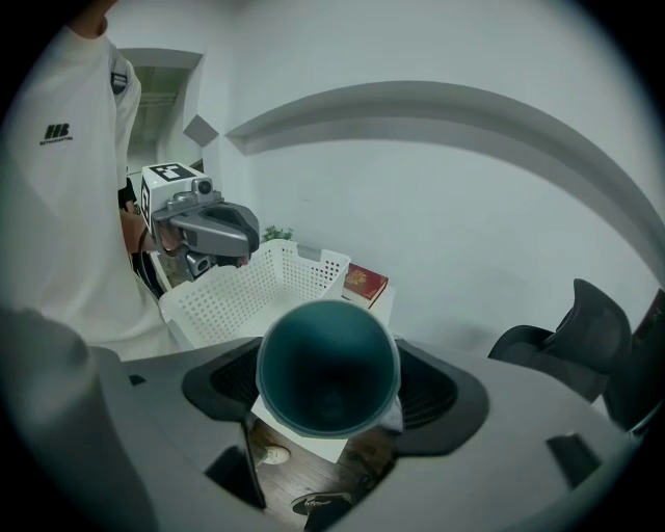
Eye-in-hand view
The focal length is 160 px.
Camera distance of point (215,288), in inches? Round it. 12 inches.
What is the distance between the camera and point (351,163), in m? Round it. 0.62 metres.
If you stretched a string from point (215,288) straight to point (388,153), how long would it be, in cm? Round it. 74 centimetres.
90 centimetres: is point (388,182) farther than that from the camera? No.
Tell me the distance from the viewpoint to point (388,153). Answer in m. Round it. 0.53 metres.
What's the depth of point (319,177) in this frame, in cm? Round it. 73 centimetres.
